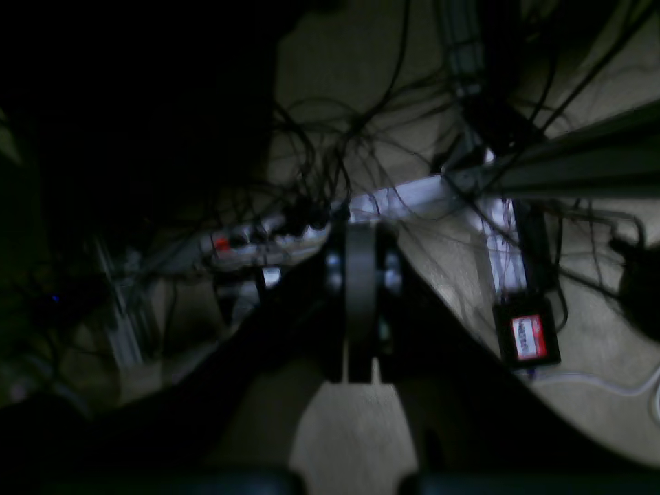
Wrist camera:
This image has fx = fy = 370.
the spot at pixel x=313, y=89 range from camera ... 0.623m
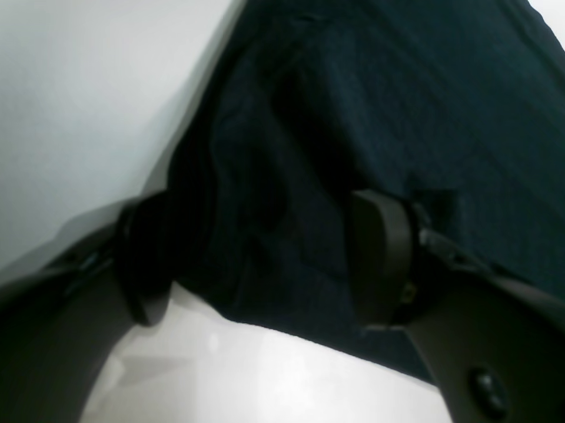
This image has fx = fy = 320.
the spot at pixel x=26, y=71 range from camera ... 0.095m
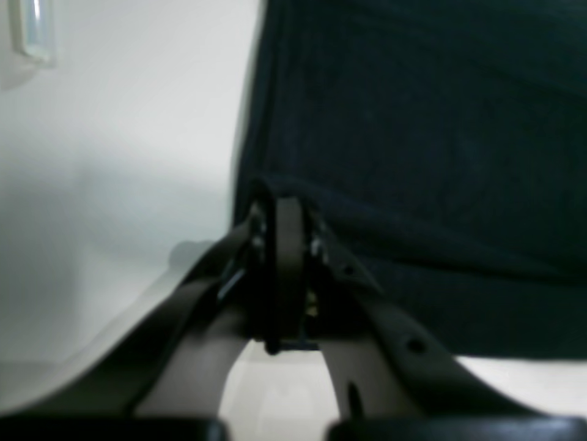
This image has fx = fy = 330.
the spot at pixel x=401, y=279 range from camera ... 0.188m
